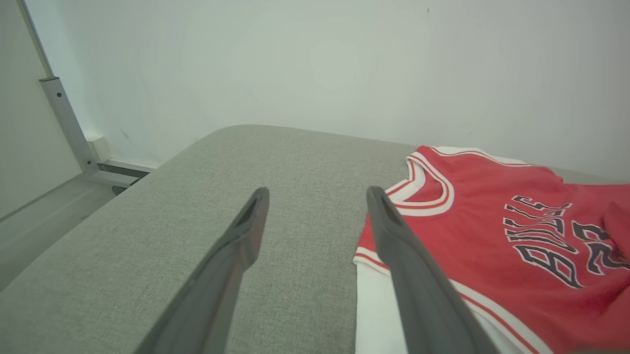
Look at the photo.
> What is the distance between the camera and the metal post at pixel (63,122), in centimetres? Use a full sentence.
Looking through the camera, the metal post at pixel (63,122) is about 63.4 centimetres away.
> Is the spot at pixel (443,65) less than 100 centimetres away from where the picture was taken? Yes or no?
Yes.
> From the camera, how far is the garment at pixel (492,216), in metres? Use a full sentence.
From the viewpoint of this photo, the garment at pixel (492,216) is 0.272 metres away.
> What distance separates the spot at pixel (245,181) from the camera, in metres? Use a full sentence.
Measured from the camera, the spot at pixel (245,181) is 0.314 metres away.
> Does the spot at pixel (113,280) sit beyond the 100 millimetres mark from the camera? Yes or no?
Yes.
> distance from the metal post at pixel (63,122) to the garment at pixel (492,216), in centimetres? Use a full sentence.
distance from the metal post at pixel (63,122) to the garment at pixel (492,216) is roughly 100.7 centimetres
